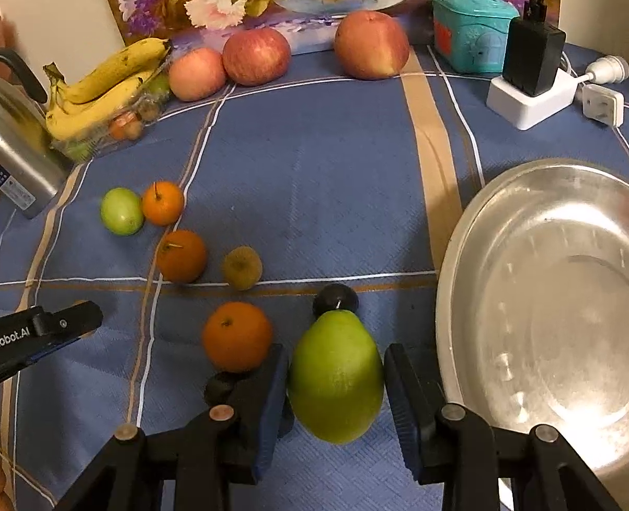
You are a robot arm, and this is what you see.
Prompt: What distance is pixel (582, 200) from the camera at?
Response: Roughly 16.9 centimetres from the viewpoint.

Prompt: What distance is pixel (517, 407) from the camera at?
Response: Roughly 13.4 centimetres from the viewpoint.

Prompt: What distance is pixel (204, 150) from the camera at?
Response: Roughly 28.6 centimetres from the viewpoint.

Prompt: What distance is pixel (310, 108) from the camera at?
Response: Roughly 28.2 centimetres from the viewpoint.

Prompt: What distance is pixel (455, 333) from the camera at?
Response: Roughly 13.8 centimetres from the viewpoint.

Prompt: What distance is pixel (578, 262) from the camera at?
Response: Roughly 16.3 centimetres from the viewpoint.

